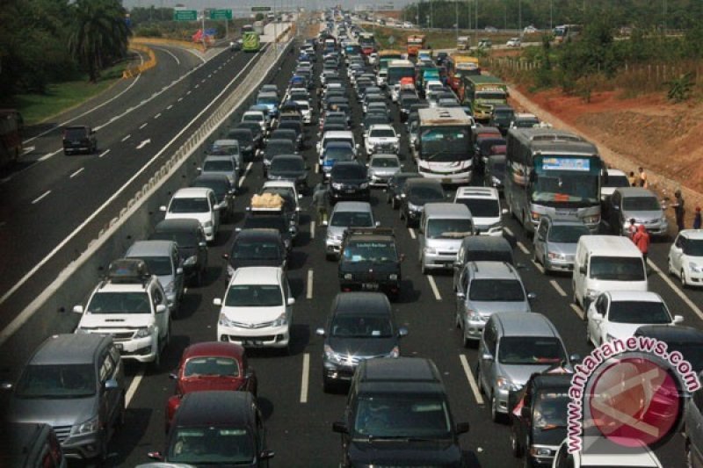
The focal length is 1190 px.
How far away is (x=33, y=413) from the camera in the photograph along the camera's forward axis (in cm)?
1727

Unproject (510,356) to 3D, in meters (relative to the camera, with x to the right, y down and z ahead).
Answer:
(2.73, 2.09, 20.44)

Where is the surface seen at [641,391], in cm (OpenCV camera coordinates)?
(238, 129, 977)

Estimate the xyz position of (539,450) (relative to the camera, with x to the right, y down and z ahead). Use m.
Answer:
(2.52, 2.91, 16.03)

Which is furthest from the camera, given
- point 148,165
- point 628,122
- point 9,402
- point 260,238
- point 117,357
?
point 628,122

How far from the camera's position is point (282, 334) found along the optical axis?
2472 centimetres

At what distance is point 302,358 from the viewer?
82.5 feet

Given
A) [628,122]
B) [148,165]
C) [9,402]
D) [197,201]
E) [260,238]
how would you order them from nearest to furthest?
[9,402], [260,238], [197,201], [148,165], [628,122]

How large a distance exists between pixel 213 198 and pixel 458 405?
67.2 feet

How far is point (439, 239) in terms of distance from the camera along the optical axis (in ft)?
112

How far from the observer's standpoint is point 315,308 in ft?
99.0

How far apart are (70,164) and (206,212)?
2394cm

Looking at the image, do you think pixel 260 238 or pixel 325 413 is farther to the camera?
pixel 260 238

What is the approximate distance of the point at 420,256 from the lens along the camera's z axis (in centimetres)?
3562

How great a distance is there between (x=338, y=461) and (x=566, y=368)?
454 centimetres

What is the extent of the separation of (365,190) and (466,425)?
101ft

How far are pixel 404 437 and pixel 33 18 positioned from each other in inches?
408

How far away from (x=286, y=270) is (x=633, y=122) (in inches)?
1649

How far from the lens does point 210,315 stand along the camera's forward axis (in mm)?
29406

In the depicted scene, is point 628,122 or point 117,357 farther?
point 628,122

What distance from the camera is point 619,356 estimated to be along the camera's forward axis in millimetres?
9883

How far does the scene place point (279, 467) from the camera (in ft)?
56.6

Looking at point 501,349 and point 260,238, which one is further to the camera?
point 260,238
